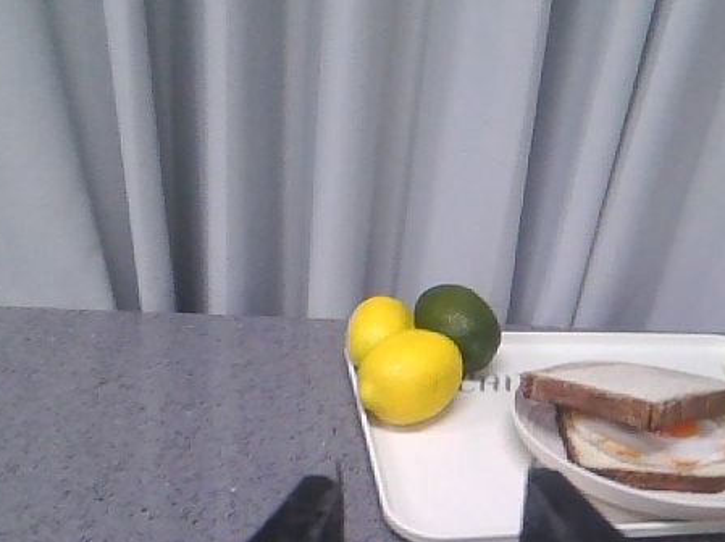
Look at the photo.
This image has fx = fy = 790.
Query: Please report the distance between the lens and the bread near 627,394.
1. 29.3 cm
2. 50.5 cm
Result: 2. 50.5 cm
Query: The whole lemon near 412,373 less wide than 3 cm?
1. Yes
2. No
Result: 2. No
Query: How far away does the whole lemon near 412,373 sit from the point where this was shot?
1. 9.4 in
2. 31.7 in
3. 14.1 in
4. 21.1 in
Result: 4. 21.1 in
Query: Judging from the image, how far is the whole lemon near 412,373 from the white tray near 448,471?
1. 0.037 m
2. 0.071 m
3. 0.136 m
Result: 2. 0.071 m
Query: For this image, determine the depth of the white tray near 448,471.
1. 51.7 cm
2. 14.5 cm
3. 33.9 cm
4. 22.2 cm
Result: 1. 51.7 cm
